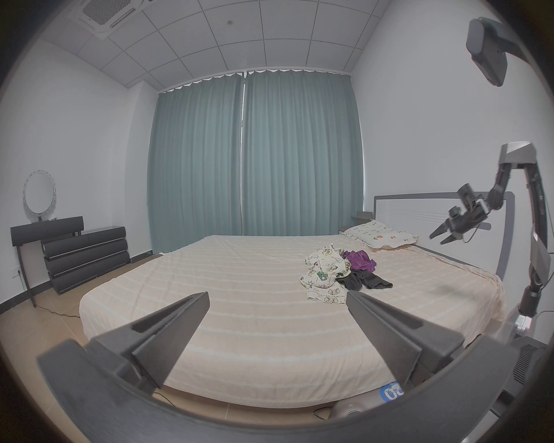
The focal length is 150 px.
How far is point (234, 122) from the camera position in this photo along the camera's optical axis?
183.2cm

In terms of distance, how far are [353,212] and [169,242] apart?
9.372 ft

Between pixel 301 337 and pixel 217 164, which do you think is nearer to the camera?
pixel 301 337

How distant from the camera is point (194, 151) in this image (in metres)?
1.897

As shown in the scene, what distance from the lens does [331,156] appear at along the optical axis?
1.872 meters

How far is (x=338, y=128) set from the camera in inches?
71.48

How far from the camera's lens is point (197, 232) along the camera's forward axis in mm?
2045

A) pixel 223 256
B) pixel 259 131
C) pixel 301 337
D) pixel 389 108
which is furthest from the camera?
pixel 259 131

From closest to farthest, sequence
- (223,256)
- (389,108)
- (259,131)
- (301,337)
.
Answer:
(301,337) < (223,256) < (389,108) < (259,131)

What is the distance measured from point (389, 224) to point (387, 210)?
0.154 meters

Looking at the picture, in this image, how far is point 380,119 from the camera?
1317 mm

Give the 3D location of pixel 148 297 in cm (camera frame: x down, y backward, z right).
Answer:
(30.9, -44.9, -51.6)

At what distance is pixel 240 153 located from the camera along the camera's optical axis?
6.199 feet

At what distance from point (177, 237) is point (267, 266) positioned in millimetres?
1912

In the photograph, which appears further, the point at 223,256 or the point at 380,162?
the point at 380,162

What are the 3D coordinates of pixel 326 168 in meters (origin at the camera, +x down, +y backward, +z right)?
(-0.708, -1.892, 0.675)

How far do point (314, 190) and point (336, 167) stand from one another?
17.98 inches

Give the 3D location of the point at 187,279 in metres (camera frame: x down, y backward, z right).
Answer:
(0.286, -0.648, -0.441)

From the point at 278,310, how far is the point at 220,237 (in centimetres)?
129.8

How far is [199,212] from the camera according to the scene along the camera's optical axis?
200.7 centimetres

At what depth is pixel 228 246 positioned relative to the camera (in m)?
1.253

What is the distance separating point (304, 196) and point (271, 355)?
1818 mm

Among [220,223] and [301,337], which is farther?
[220,223]
